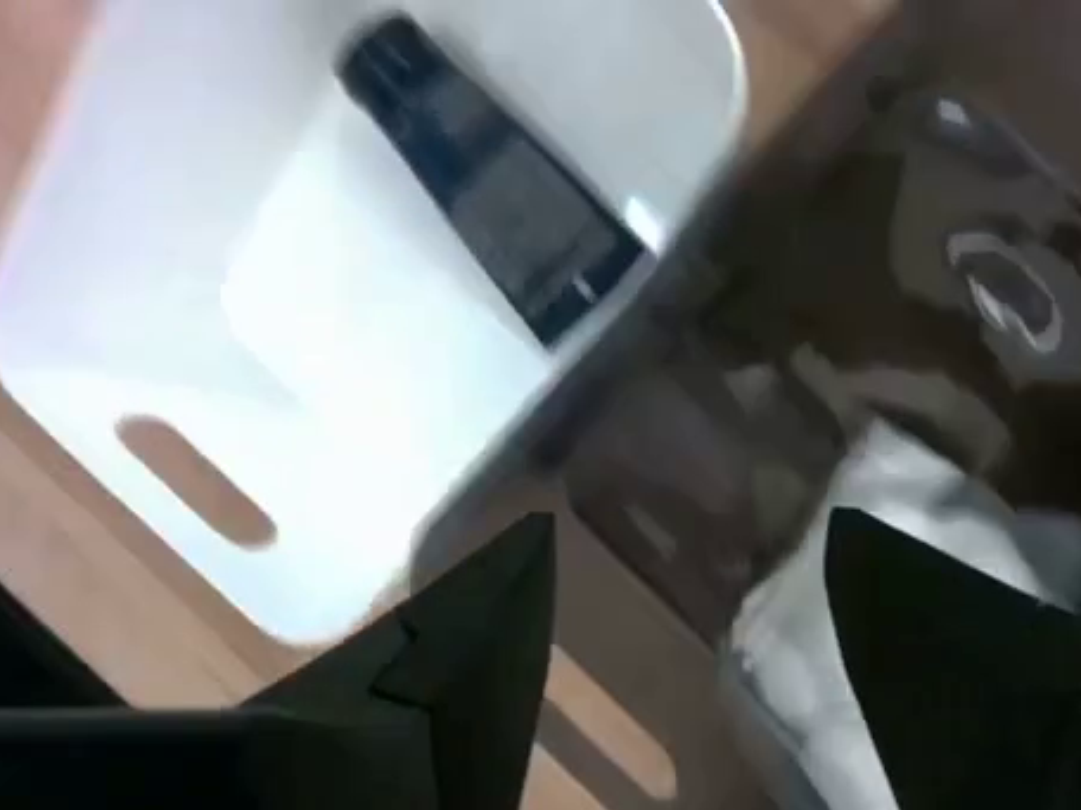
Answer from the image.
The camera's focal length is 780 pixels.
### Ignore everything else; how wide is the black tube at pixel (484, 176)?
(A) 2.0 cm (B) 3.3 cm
(B)

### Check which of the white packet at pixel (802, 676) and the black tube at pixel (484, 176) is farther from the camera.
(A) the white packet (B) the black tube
(B)

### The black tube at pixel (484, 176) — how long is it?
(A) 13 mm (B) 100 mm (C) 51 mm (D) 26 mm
(B)

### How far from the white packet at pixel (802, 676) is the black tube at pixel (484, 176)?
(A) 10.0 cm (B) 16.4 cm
(B)

